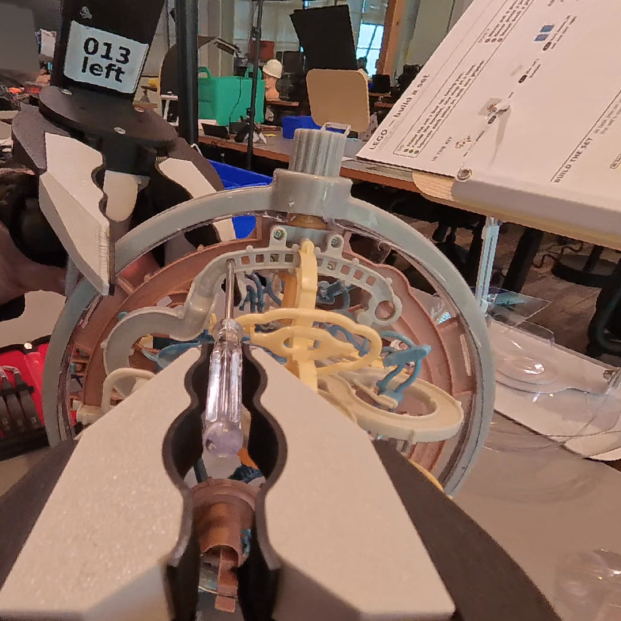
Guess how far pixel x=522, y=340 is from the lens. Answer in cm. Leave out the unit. 57.6
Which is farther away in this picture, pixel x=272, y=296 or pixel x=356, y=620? pixel x=272, y=296
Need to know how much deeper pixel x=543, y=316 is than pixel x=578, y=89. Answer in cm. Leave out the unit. 220.4
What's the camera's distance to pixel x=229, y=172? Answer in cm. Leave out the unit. 85.1
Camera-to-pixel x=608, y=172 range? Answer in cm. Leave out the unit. 43.3
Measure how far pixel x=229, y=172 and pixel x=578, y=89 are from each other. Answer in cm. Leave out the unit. 52.1
